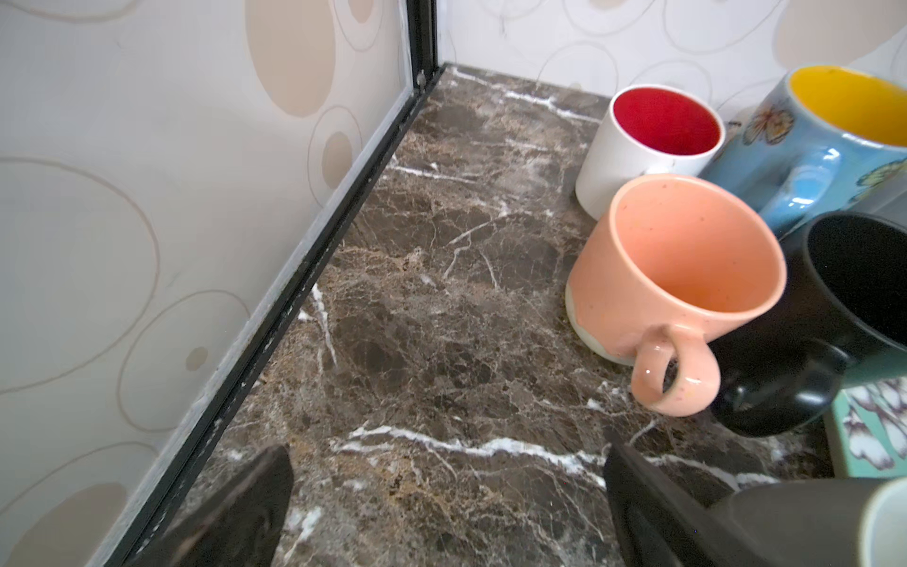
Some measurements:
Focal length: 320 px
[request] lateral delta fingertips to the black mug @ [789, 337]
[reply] right by 7.1 inches
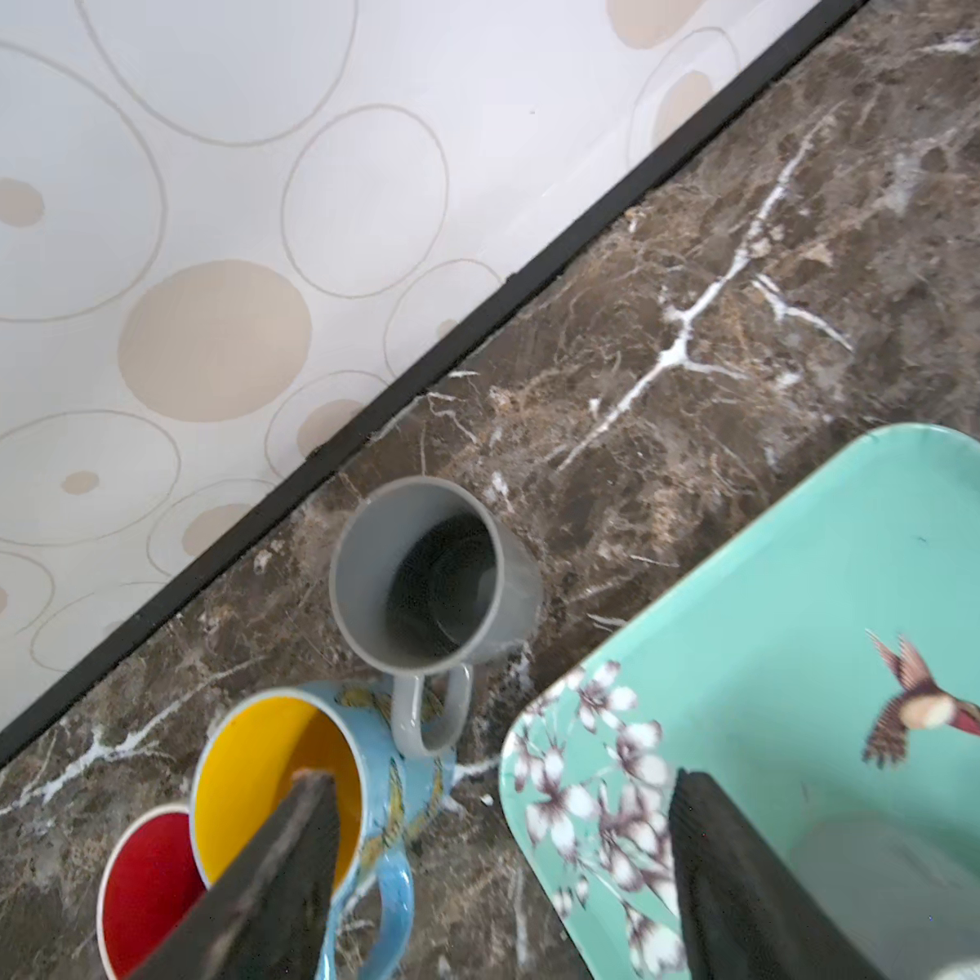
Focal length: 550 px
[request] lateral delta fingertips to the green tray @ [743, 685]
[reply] right by 5.0 inches
